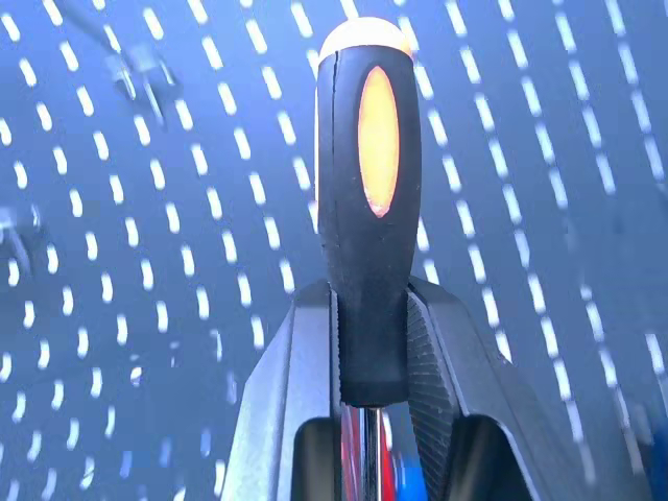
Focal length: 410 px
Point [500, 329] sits 16.4 centimeters from the camera.
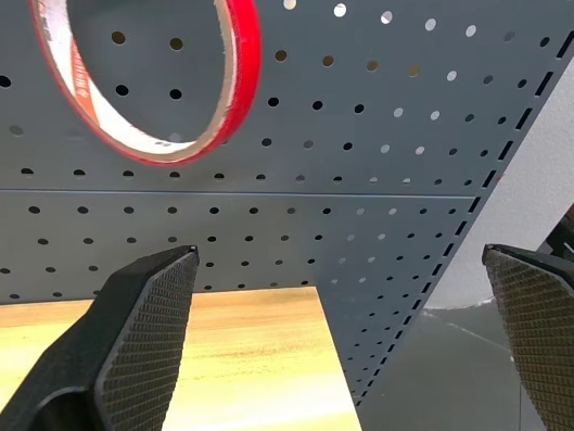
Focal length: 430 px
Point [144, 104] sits 21.1 centimeters from the camera.
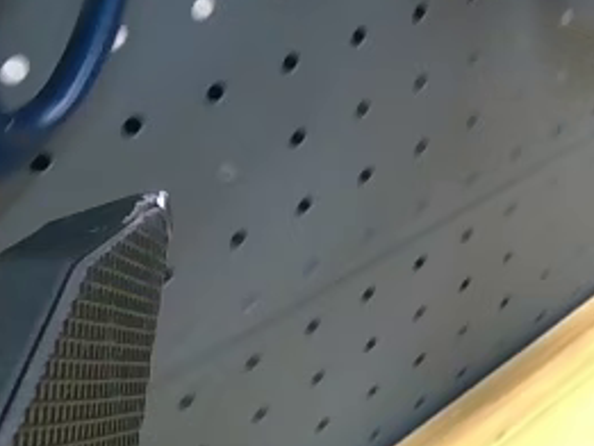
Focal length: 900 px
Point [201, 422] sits 27.9 centimeters from the camera.
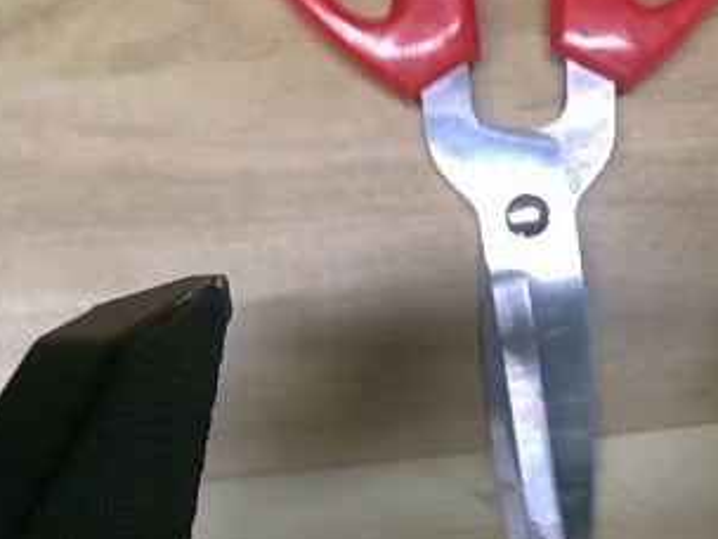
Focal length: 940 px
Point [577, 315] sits 13.0 centimeters from the camera.
